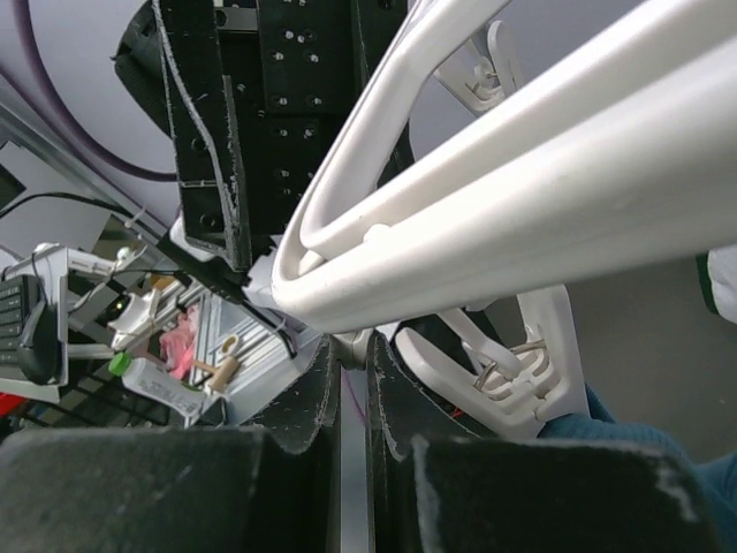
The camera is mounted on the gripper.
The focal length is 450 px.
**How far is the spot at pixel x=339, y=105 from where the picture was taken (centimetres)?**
19.4 centimetres

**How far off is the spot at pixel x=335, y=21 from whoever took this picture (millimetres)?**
187 millimetres

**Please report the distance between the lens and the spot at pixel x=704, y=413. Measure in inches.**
16.6 inches

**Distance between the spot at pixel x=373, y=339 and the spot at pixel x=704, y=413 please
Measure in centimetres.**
44.0 centimetres

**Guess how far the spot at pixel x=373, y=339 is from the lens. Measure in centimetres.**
13.4 centimetres

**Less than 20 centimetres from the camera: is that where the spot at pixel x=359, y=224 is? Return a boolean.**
true

